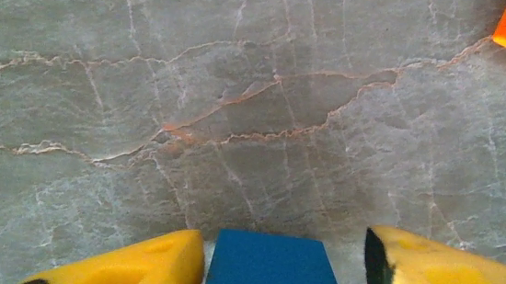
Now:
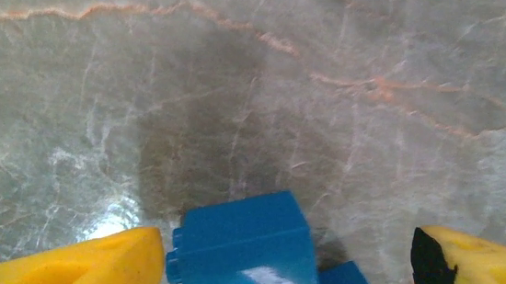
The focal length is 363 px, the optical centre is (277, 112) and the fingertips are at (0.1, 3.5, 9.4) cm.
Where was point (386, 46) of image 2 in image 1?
[156, 85]
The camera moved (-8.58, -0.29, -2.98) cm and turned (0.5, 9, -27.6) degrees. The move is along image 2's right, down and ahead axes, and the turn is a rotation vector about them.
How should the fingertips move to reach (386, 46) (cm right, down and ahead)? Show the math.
Match in image 1: (156, 85)
Lens distortion: small
Without the rotation = (156, 85) rotated by (-0.5, -9, 27.6) degrees = (119, 16)
Disparity in x = 119 - 386 = -267 px
Pixels from centre = 119 - 277 = -158 px
Depth = (focal length * move right - pixels from centre * move ahead) / disparity = (363 * (-8.58) - (-158) * (-2.98)) / (-267) = (-3114.54 - 470.84) / (-267) = -3585.38 / (-267) = 13.4 cm
Right of the camera = (x - centre x) * depth / focal length = (386 - 277) * 13.4 / 363 = 4.0 cm
Down from the camera = (y - centre y) * depth / focal length = (46 - 112) * 13.4 / 363 = -2.4 cm
From the fingertips = (right, down, depth) - fingertips = (4.0, -2.4, 13.4) - (0.1, 3.5, 9.4) = (3.9, -5.9, 4.0) cm
Between the fingers? no
